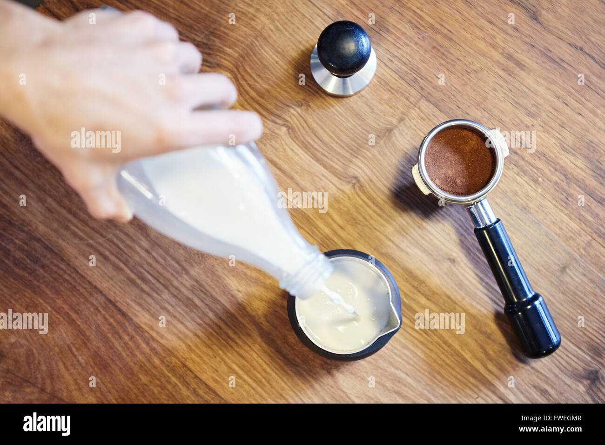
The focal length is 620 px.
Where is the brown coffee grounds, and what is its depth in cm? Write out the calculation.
Location: (459, 161)
Edge pixels: (428, 144), (490, 178)
Apparent size = √((490 - 428)² + (178 - 144)²) = 71 px
Actual size ≈ 6.3 cm
Distance from the camera = focal length · actual size / apparent size = 620 · 6.3 / 71 = 55.0 cm
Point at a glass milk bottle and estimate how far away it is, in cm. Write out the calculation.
Location: (224, 210)
Edge pixels: (133, 161), (332, 272)
Apparent size = √((332 - 133)² + (272 - 161)²) = 228 px
Actual size ≈ 15.4 cm
Distance from the camera = focal length · actual size / apparent size = 620 · 15.4 / 228 = 41.9 cm
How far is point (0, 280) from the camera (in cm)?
57.3
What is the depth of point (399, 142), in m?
0.578
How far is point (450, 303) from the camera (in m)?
0.574
